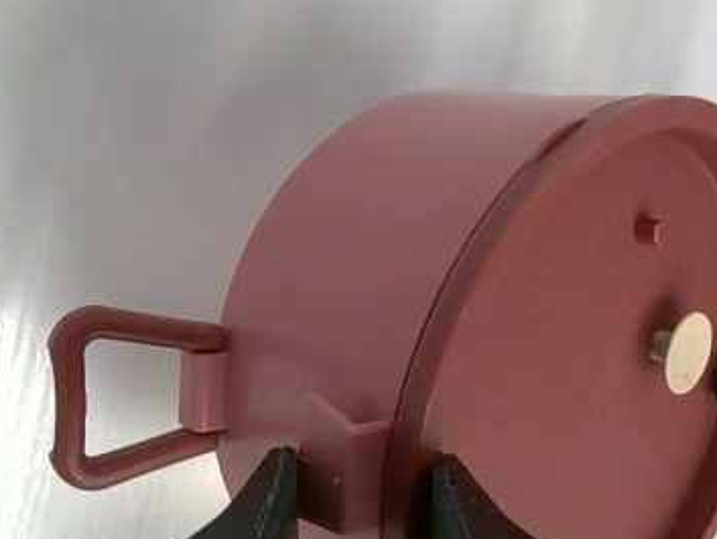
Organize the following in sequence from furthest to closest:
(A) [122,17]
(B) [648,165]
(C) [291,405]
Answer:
(A) [122,17]
(B) [648,165]
(C) [291,405]

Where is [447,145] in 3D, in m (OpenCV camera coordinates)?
(0.017, -0.023, 0.154)

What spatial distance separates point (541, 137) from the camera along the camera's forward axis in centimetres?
14.5

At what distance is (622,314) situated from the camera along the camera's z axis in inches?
7.16

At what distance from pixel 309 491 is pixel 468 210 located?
0.056 m

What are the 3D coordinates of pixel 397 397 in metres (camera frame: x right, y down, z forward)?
(0.007, 0.022, 0.132)

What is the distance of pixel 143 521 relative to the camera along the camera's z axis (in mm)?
262

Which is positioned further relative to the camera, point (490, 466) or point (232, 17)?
point (232, 17)

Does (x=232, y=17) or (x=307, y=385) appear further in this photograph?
(x=232, y=17)

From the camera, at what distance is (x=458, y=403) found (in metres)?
0.155

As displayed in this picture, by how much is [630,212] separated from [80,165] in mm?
151

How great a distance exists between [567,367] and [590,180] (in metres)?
0.041

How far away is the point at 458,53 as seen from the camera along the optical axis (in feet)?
1.021

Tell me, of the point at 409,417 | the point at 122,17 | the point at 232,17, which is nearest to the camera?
the point at 409,417

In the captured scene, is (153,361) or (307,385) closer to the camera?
(307,385)

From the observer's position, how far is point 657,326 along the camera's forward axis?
19.3 centimetres

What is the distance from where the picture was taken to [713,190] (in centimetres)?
19.5

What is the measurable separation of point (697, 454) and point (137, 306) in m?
0.175

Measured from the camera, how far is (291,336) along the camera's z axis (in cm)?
15.4

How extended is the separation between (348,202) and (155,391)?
13.0cm

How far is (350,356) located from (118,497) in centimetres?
15.0

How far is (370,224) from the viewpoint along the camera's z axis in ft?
0.490

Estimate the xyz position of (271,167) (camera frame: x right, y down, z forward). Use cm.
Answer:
(-2.9, -3.3, 27.1)
